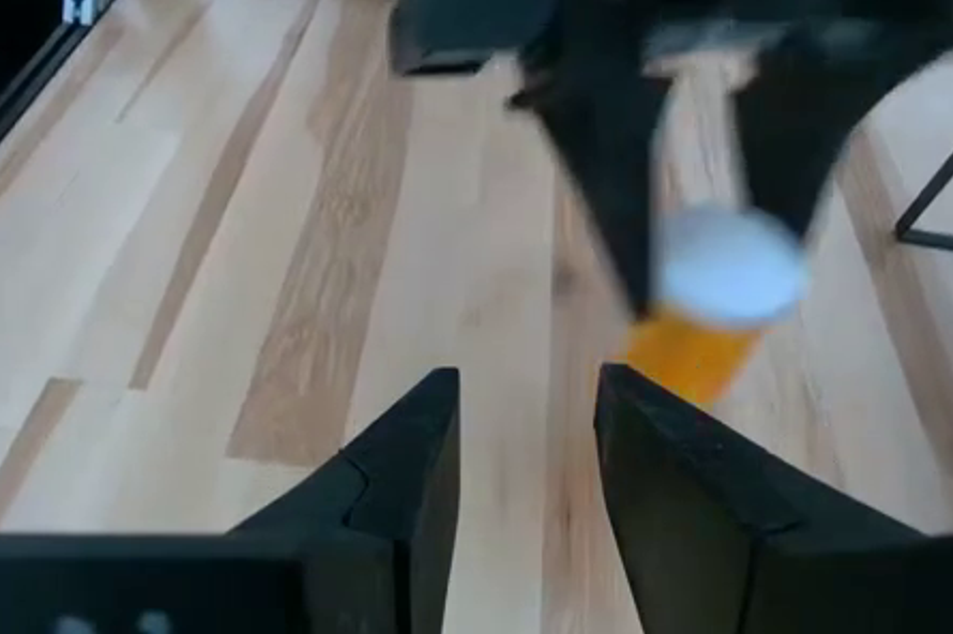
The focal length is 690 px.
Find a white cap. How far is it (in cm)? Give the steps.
Position in the image: (735, 270)
Edge pixels: (657, 261), (807, 275)
Size in the image = √((807 - 657)² + (275 - 261)²) = 151 px
Real size ≈ 4.6 cm
Distance from the camera = focal length · real size / size in the image = 690 · 4.6 / 151 = 21.0 cm
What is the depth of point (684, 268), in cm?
20.1
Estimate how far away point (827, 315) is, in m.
0.36
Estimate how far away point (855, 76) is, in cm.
19.8
